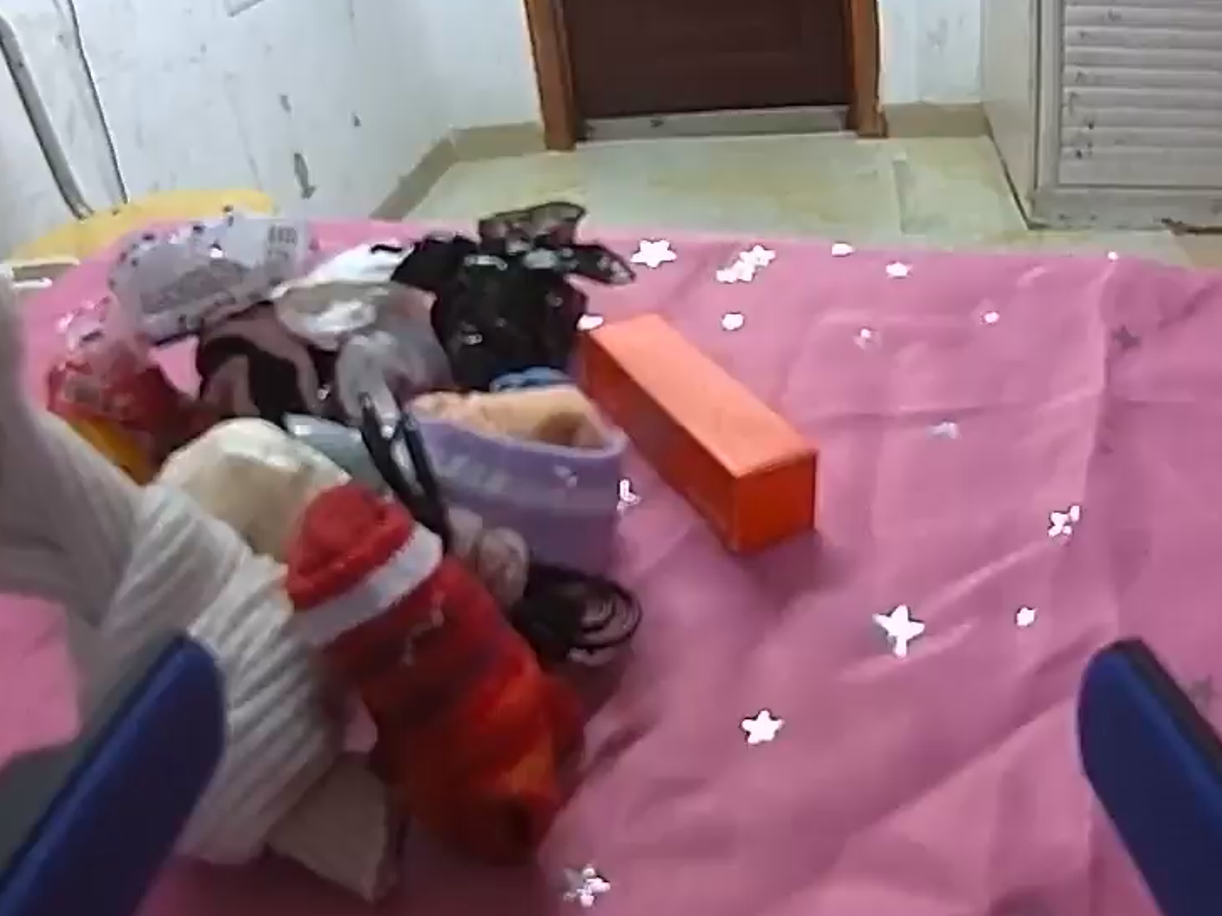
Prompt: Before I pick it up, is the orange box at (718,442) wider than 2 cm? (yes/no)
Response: Yes.

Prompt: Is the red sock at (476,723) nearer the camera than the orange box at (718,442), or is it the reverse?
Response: red sock

